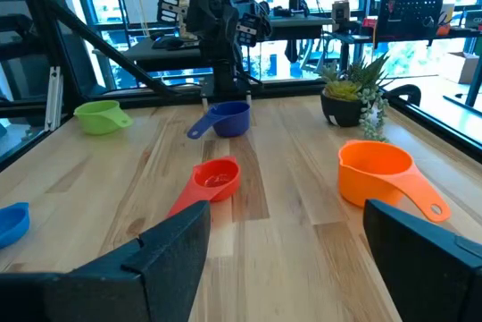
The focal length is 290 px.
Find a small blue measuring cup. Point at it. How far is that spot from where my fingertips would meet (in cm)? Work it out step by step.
Where the fingertips would meet: at (290, 211), depth ≈ 10.9 cm
Small blue measuring cup: at (226, 116), depth ≈ 50.3 cm
Forward = object depth - fingertip depth = 50.3 - 10.9 = 39.4 cm
Right of the fingertips ≈ -7.3 cm
Down from the fingertips ≈ -9.7 cm
Distance = sqrt(forward^2 + right^2 + down^2) = sqrt(39.4^2 + (-7.3)^2 + (-9.7)^2) = 41.2 cm
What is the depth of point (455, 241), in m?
0.07
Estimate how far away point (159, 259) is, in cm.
6.5
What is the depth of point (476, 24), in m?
2.59
